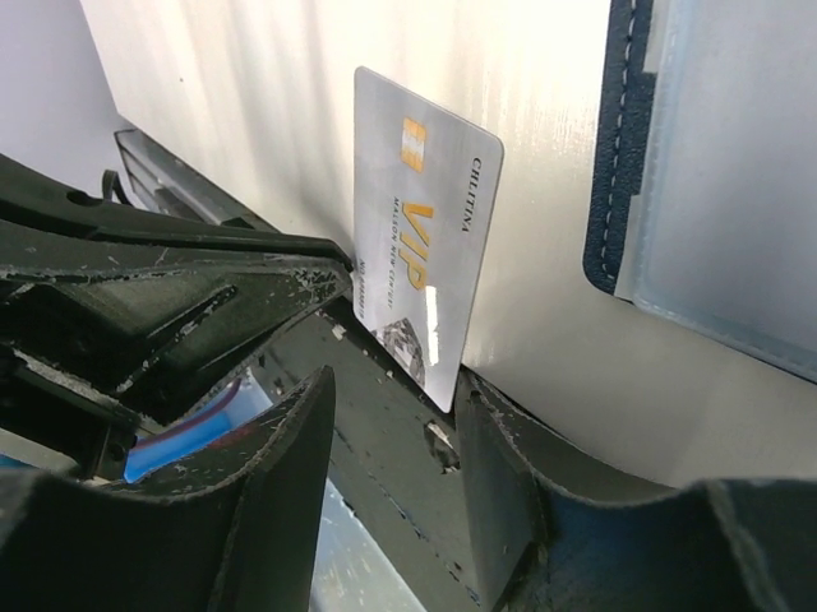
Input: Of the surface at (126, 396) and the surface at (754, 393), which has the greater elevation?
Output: The surface at (126, 396)
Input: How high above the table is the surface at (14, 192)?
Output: 3 in
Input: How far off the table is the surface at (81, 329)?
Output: 3 in
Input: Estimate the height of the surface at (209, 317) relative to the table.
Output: 2 in
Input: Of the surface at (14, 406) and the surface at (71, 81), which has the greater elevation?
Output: The surface at (14, 406)
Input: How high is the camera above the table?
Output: 3 in
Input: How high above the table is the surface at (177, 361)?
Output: 2 in
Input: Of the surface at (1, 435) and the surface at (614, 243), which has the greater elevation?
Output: The surface at (1, 435)
